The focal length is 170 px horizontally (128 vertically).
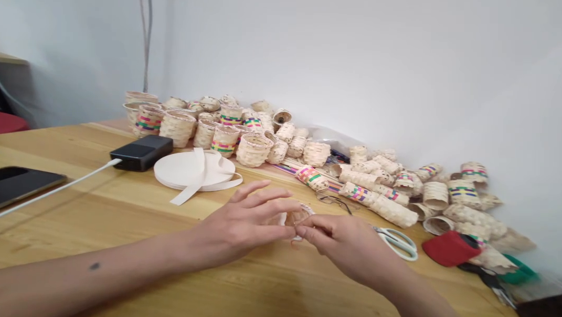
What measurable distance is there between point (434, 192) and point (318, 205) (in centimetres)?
37.2

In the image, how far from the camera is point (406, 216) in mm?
396

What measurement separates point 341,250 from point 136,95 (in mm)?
698

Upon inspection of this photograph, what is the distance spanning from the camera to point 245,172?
1.542 feet

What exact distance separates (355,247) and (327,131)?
0.635 m

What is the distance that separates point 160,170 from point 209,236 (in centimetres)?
26.6

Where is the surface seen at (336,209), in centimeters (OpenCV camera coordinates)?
(14.7, 18.1, 42.5)

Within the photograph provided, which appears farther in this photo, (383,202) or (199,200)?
(383,202)

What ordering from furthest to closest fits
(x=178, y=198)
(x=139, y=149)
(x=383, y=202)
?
(x=383, y=202) > (x=139, y=149) > (x=178, y=198)

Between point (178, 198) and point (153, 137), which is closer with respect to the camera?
point (178, 198)

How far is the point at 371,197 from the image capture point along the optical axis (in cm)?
44.3

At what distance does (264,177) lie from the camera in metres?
0.469

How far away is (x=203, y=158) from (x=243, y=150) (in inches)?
3.92

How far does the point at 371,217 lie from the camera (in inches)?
16.44

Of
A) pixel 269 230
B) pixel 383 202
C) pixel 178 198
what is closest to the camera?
pixel 269 230

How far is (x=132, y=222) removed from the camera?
0.869 ft

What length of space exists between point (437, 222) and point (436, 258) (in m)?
0.223

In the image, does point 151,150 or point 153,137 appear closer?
point 151,150

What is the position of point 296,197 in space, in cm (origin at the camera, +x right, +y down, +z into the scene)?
(4.1, 13.2, 42.0)

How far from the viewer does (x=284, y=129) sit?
616 mm

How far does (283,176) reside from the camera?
1.653 feet

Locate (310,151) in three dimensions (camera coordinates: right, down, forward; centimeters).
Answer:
(10.5, -3.2, 56.9)

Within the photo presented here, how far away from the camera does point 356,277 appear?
0.143 m
